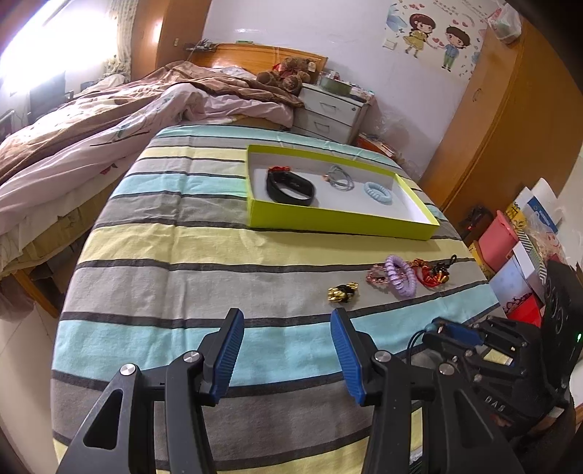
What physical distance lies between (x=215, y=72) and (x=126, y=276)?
1937 millimetres

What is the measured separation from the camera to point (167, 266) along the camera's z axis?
6.59 inches

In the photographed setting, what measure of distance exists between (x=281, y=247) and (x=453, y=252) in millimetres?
304

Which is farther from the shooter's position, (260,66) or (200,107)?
(260,66)

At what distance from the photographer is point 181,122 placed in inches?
25.89

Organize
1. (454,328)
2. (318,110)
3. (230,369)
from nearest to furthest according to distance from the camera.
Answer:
1. (230,369)
2. (454,328)
3. (318,110)

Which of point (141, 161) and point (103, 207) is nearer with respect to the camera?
point (141, 161)

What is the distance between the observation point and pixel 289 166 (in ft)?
0.999

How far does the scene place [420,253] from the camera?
10.91 inches

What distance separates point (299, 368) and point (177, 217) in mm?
179

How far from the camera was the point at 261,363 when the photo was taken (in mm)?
139

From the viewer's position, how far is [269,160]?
0.317m

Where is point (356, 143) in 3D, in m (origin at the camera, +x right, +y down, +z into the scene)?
(0.475, -0.781, 1.383)

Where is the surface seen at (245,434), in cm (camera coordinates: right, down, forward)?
(-2.7, 11.0, 10.3)

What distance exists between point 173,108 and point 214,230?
0.636 meters

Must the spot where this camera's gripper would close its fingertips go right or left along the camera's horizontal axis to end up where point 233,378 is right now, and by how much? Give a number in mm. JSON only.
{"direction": "left", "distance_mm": 36}

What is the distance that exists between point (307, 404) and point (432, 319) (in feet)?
0.540

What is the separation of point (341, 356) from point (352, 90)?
153.0 centimetres

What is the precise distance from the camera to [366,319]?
18.6cm

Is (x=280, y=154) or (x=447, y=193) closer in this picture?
(x=280, y=154)

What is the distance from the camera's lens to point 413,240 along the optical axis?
293mm

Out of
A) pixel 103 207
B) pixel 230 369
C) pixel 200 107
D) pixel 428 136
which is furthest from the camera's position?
pixel 428 136

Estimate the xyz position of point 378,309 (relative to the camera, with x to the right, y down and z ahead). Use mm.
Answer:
(85, 51, 197)

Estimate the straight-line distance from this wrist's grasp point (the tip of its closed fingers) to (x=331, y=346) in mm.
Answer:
57

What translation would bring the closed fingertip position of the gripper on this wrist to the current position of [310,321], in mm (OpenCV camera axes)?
(17, 18, 42)

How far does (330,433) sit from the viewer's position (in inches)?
4.45

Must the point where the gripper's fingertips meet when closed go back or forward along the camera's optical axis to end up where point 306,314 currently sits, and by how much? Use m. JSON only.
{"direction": "forward", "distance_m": 0.046}
